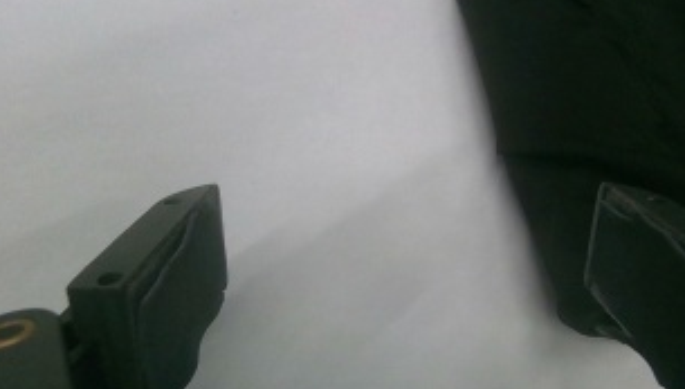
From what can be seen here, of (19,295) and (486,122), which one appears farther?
(486,122)

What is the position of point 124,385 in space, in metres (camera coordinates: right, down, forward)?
(-0.029, 0.025, 0.066)

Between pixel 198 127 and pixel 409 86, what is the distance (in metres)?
0.069

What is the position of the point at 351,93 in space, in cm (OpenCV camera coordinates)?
(0.3, -3.2, 15.5)

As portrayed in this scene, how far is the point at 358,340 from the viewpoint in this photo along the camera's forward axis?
4.80 inches

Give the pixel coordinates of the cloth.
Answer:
[645, 82]

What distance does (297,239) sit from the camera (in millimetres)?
130

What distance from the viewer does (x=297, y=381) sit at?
11.5cm

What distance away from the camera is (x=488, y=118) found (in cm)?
16.3

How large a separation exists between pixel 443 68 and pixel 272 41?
0.194 ft

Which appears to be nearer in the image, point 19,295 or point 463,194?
point 19,295

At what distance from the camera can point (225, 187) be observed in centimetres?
13.1

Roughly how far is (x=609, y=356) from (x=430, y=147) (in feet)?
0.255

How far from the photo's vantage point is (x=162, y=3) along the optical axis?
0.153m

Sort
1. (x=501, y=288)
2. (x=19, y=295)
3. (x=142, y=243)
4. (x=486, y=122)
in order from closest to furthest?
(x=142, y=243)
(x=19, y=295)
(x=501, y=288)
(x=486, y=122)

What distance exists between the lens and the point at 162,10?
152 millimetres

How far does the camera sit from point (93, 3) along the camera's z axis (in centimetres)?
14.7

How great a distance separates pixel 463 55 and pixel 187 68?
0.311 feet
